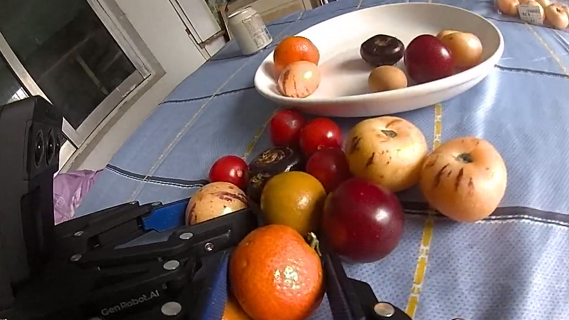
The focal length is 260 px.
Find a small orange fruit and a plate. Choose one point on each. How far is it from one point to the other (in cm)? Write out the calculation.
Small orange fruit: at (274, 271), depth ≈ 9.7 cm
Plate: at (343, 75), depth ≈ 23.8 cm
Difference in the image plane ≈ 16.2 cm
Depth difference = 23.8 - 9.7 = 14.1 cm
Distance = √(difference in the image plane² + depth difference²) = √(16.2² + 14.1²) = 21.5 cm
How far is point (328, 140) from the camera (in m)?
0.16
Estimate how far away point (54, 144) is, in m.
0.12
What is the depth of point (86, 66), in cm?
100.1
